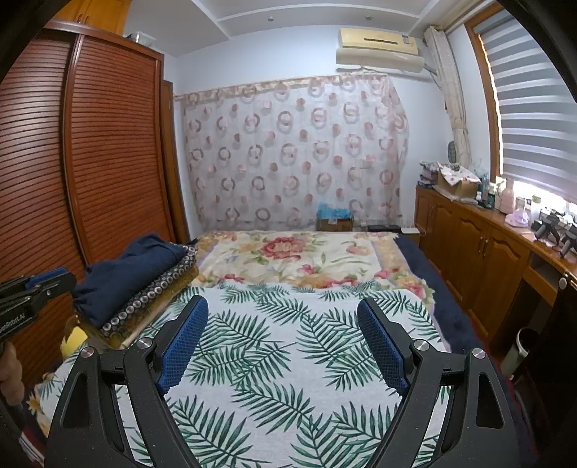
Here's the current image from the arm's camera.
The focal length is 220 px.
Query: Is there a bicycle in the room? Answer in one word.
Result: No
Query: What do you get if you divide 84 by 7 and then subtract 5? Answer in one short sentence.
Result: The result is 7.
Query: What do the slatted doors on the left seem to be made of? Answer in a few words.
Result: Reddish-brown wood
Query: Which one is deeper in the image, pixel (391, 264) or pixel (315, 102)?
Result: pixel (315, 102)
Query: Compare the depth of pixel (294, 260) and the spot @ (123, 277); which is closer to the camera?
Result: the spot @ (123, 277)
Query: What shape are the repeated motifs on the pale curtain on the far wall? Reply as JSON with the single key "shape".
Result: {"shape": "ring"}
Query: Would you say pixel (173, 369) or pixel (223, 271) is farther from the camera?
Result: pixel (223, 271)
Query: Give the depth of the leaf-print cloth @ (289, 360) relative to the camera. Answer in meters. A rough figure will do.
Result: 0.30 metres
